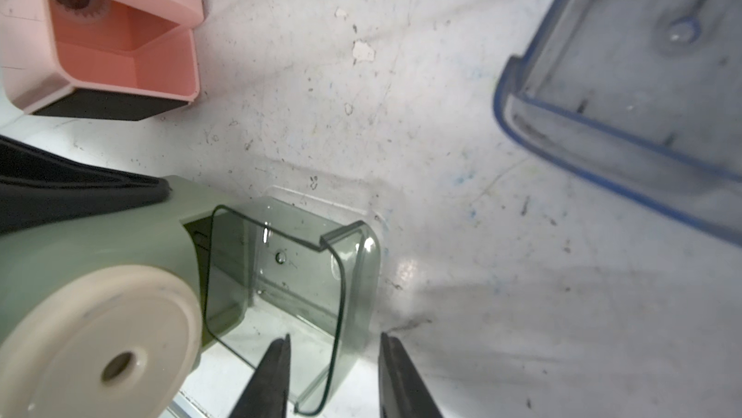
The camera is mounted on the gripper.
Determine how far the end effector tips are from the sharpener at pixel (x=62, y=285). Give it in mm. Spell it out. Seventy-five millimetres.
